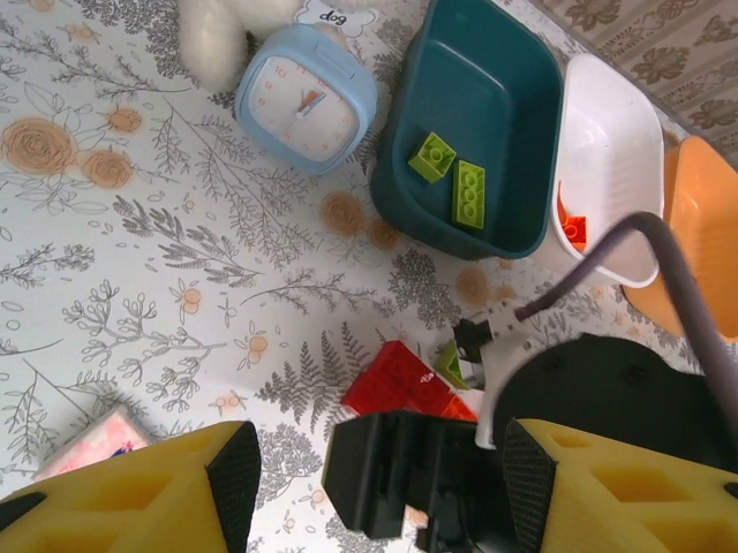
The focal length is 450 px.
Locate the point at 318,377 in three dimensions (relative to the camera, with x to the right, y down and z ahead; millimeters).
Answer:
(-42, 78, 348)

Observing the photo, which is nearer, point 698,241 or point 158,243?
point 158,243

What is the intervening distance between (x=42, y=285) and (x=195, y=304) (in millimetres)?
91

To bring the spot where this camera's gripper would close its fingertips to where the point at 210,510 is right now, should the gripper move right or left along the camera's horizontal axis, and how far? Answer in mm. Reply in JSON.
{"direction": "left", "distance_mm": 27}

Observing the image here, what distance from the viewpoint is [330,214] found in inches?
14.89

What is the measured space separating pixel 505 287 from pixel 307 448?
248 millimetres

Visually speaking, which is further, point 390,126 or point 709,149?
point 709,149

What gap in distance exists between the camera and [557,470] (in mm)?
68

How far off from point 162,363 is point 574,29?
0.661 meters

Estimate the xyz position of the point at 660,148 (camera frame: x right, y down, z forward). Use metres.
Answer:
(0.333, -0.150, 0.516)

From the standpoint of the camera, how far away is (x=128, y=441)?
26.0 centimetres

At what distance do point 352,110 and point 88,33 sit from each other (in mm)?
198

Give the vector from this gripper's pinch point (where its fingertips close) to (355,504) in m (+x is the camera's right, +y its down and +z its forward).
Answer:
(-0.010, 0.079, 0.129)

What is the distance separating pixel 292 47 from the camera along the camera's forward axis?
286mm

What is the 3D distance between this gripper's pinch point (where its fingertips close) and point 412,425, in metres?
0.136

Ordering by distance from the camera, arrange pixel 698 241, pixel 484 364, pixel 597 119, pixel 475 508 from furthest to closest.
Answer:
pixel 698 241
pixel 597 119
pixel 484 364
pixel 475 508

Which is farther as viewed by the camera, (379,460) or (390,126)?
(390,126)

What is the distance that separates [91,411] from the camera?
10.93 inches

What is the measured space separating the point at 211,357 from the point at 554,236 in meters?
0.314

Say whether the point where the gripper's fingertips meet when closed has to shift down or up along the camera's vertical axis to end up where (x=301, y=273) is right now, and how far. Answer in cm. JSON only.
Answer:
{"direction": "up", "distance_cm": 3.7}

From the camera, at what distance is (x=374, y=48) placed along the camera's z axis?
1.415ft

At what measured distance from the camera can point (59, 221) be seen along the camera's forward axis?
0.288m

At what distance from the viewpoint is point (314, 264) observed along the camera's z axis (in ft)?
1.193

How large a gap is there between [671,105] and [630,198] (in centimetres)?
29.3

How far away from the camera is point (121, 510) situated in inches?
2.40

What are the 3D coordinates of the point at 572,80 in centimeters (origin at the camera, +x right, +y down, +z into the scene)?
(22.6, -22.4, 50.4)

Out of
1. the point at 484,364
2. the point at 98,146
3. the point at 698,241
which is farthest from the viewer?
the point at 698,241
